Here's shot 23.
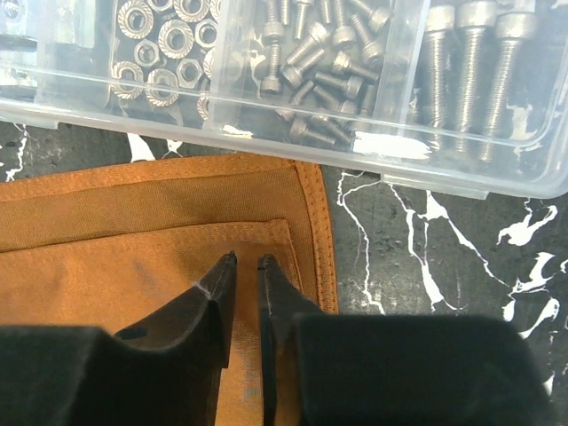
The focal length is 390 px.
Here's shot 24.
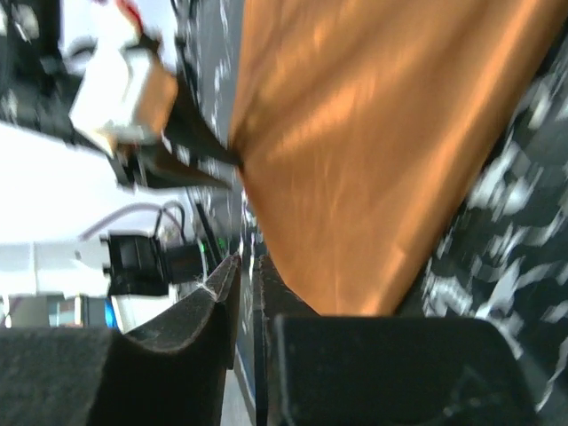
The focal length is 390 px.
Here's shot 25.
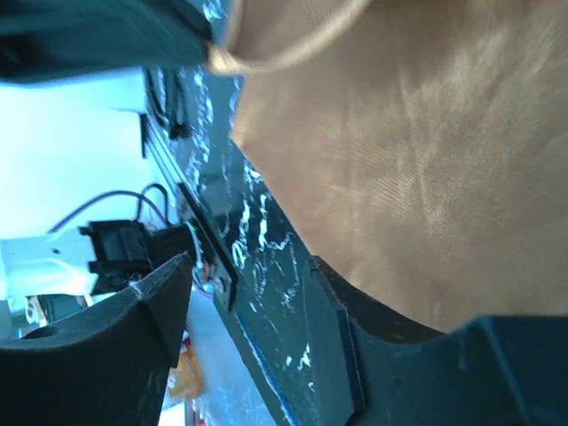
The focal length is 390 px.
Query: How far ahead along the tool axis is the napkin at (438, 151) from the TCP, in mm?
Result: About 44 mm
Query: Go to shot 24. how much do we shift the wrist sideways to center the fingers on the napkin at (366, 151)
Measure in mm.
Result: 59 mm right
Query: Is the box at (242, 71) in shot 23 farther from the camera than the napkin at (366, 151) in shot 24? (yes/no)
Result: No
